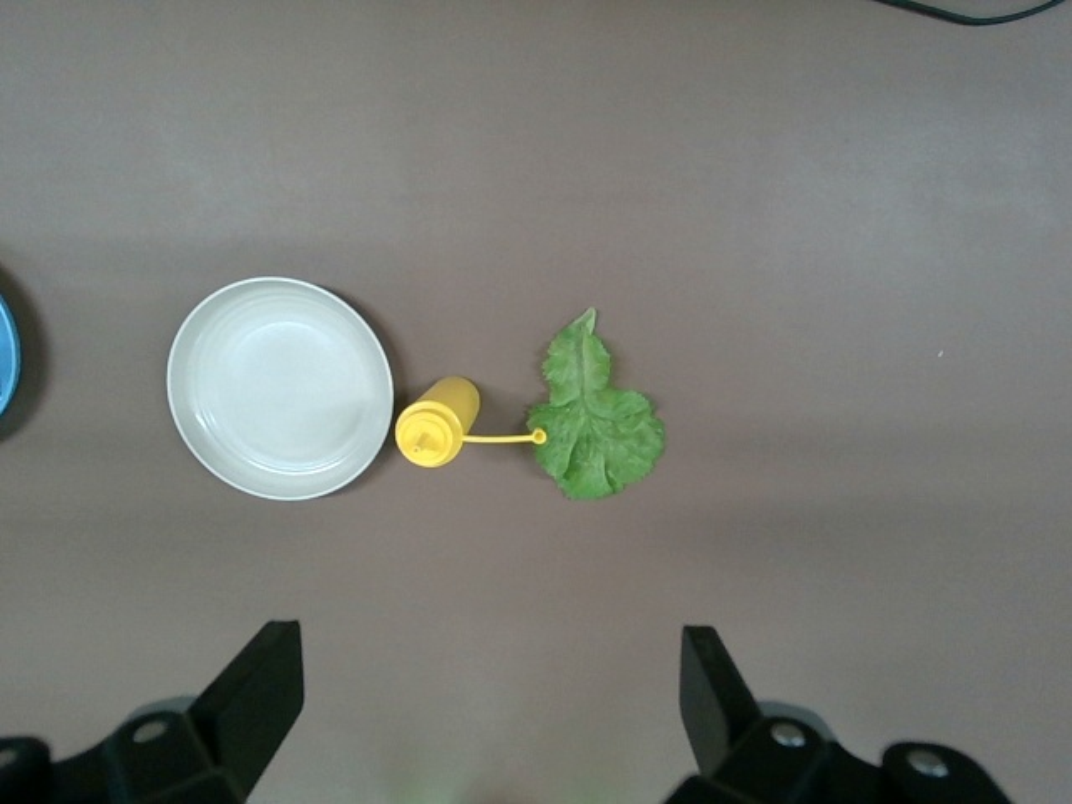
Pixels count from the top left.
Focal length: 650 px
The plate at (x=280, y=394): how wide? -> Around 19.5 cm
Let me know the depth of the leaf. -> Around 58.3 cm
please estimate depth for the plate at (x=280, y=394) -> Around 58.5 cm
